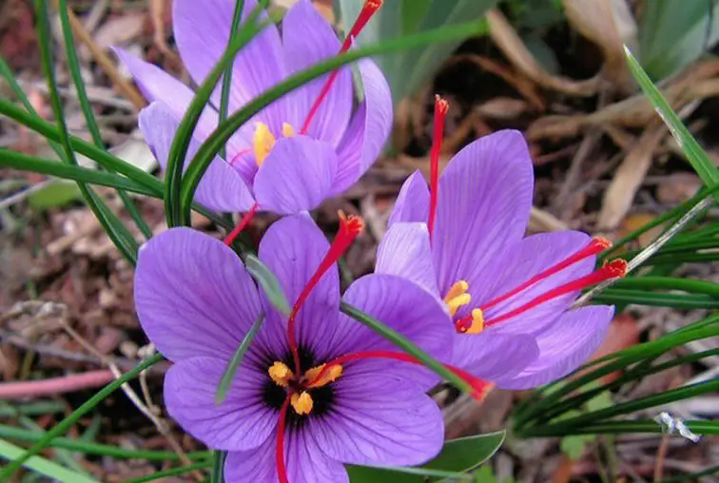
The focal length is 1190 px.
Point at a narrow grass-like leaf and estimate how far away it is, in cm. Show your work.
Pixel: (297, 83)
Edge pixels: (183, 177), (476, 20)
Apparent size = √((476 - 183)² + (177 - 20)²) = 332 px
Actual size ≈ 4.7 cm
Depth = focal length · actual size / apparent size = 1190 · 4.7 / 332 = 16.8 cm
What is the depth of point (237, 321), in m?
0.20
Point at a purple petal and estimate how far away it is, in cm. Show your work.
Pixel: (480, 204)
Edge pixels: (444, 292), (513, 132)
Apparent size = √((513 - 444)² + (292 - 132)²) = 174 px
Actual size ≈ 3.2 cm
Depth = focal length · actual size / apparent size = 1190 · 3.2 / 174 = 21.9 cm
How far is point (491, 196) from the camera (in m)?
0.21
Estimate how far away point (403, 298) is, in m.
0.19
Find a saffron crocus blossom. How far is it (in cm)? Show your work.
Pixel: (498, 265)
Edge pixels: (436, 138), (567, 372)
Apparent size = √((567 - 436)² + (372 - 138)²) = 268 px
Actual size ≈ 4.8 cm
Depth = focal length · actual size / apparent size = 1190 · 4.8 / 268 = 21.3 cm
